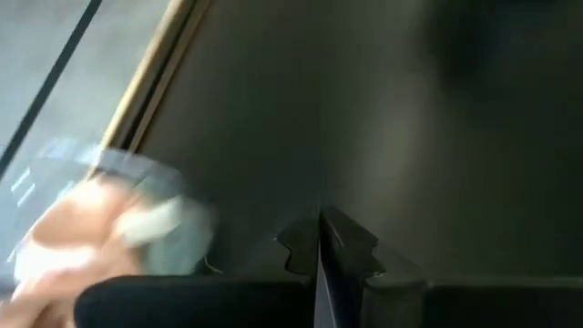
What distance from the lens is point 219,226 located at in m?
0.341

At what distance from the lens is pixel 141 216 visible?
0.268 meters

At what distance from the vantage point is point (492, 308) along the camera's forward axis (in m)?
0.035

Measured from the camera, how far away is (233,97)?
1.260ft

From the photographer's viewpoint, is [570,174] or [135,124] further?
[135,124]

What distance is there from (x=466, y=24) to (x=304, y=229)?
41.6cm

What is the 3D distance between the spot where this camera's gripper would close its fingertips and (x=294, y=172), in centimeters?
23.8

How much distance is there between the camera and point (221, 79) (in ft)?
1.293

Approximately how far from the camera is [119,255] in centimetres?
25.4

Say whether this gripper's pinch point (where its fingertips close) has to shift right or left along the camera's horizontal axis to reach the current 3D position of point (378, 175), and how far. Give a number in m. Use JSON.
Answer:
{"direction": "right", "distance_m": 0.086}

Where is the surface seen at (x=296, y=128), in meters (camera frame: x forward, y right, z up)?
(0.362, 0.004, 0.046)

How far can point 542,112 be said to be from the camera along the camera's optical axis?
332mm

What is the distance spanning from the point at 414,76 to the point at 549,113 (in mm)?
153

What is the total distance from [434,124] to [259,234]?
0.240 meters

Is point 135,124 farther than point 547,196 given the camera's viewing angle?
Yes

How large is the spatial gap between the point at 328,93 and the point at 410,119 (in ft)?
0.340

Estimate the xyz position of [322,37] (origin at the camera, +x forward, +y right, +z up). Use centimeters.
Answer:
(39.4, 3.8, 17.3)

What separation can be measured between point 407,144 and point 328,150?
9.2cm

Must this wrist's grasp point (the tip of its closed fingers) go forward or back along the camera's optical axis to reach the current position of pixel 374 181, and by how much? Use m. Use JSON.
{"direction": "forward", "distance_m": 0.224}

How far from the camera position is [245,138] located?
0.367 meters

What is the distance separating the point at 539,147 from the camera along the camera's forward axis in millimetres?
322

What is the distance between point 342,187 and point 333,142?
5.5cm

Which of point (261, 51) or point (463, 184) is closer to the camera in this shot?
point (463, 184)

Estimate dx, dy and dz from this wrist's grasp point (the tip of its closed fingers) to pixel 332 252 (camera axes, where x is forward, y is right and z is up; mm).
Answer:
(-30, 0, -4)

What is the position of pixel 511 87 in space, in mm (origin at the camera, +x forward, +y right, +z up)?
(344, 257, 94)
